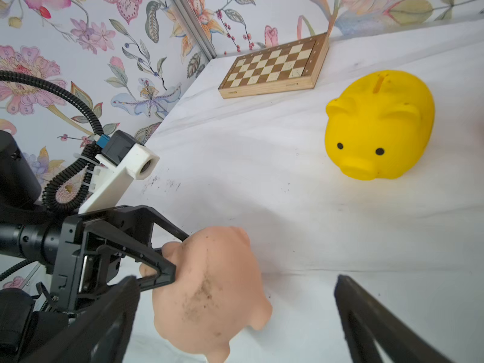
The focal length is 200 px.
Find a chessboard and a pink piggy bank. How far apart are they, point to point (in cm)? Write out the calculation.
Chessboard: at (285, 67), depth ≈ 43.1 cm
Pink piggy bank: at (214, 300), depth ≈ 17.2 cm
Offset in the image plane ≈ 33.5 cm
Depth offset = 43.1 − 17.2 = 25.9 cm
Total distance = √(offset in the image plane² + depth offset²) = √(33.5² + 25.9²) = 42.3 cm
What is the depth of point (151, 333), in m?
0.300
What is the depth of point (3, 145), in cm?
16.4
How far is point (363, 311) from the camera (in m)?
0.076
